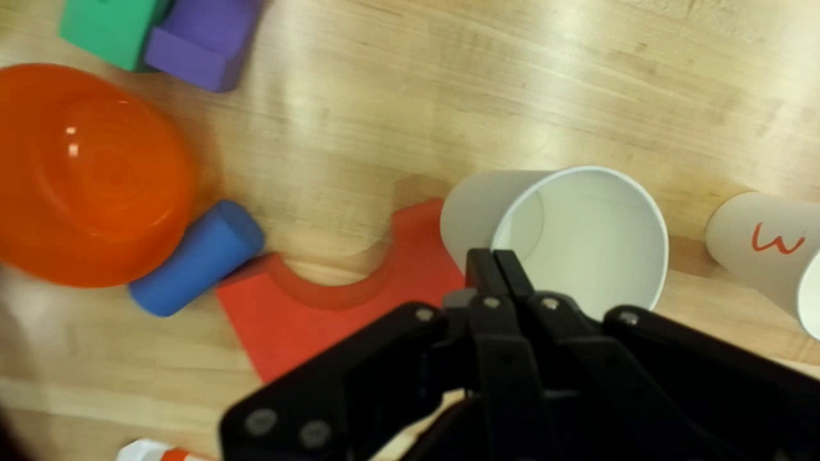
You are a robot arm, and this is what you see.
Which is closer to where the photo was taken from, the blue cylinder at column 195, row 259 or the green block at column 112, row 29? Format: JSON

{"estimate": "green block"}

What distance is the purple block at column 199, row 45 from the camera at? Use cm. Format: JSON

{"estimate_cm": 24.0}

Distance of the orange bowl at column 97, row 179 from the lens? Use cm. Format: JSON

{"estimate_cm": 28.3}

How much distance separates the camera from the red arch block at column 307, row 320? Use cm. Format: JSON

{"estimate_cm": 29.3}

